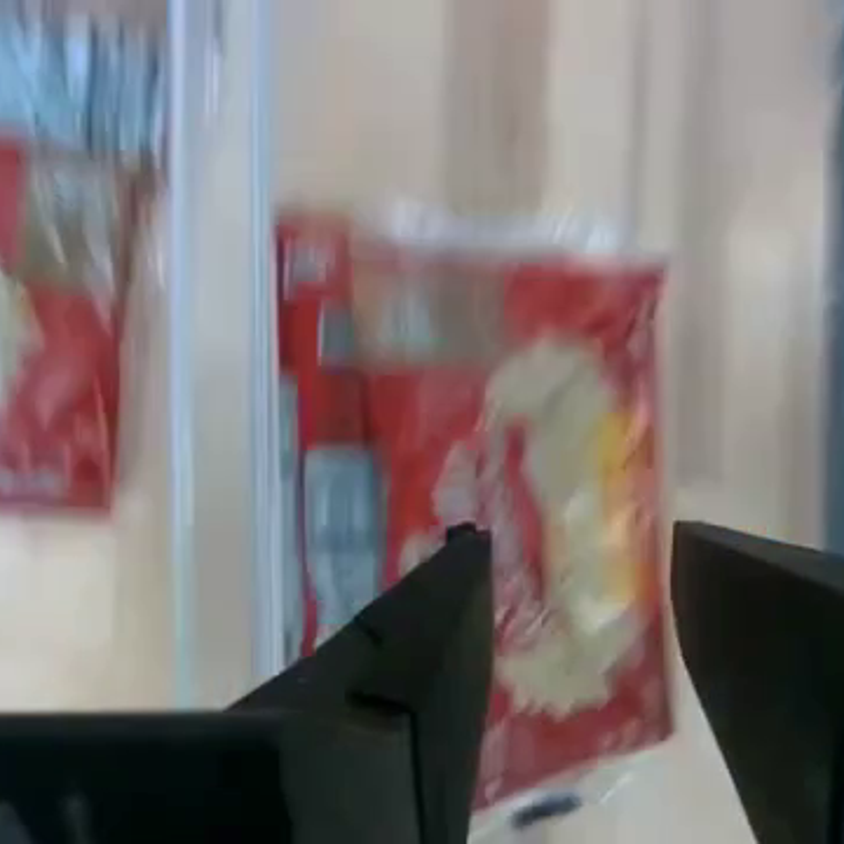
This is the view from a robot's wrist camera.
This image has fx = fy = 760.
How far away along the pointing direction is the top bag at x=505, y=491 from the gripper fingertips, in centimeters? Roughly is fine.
16 cm
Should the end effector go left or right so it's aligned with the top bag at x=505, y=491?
left
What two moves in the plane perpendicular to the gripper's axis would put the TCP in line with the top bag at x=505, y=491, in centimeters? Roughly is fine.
left: 1 cm, down: 6 cm
